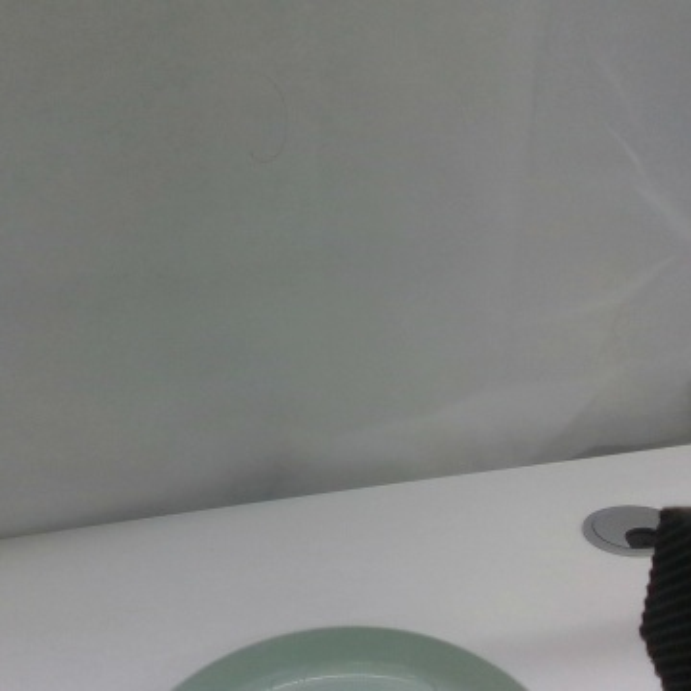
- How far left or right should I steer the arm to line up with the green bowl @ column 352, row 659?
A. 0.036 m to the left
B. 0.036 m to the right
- B
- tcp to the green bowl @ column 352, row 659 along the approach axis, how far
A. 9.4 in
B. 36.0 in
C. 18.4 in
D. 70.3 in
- A
